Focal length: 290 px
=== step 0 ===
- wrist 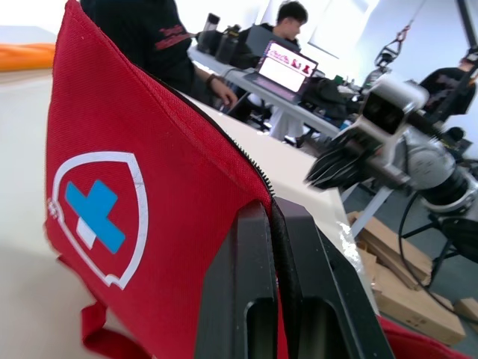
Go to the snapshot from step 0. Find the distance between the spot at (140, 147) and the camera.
12.1 cm
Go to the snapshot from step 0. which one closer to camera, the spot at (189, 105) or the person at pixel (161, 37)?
the spot at (189, 105)
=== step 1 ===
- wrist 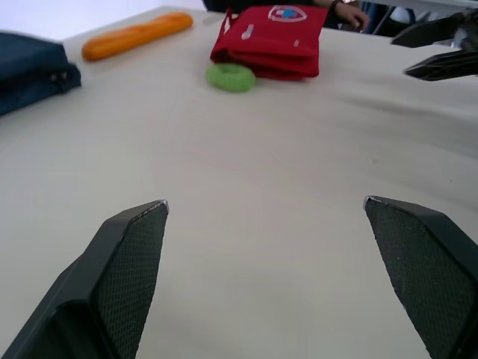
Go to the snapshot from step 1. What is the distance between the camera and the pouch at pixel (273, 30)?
43.5 cm
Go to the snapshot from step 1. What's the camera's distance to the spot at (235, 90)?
40.7 cm
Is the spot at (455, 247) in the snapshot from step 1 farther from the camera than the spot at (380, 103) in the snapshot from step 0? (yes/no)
no
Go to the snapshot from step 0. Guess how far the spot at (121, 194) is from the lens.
13.9 cm
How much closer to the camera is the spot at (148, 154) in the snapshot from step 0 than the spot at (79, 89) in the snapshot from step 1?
29.3 cm
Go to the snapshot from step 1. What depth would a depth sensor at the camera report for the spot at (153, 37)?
56.6 cm
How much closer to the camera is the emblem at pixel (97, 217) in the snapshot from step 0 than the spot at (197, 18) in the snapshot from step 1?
57.4 cm
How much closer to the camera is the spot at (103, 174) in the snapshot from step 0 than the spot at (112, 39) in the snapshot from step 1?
35.4 cm
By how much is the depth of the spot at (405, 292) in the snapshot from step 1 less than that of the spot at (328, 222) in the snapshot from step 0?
42.0 cm
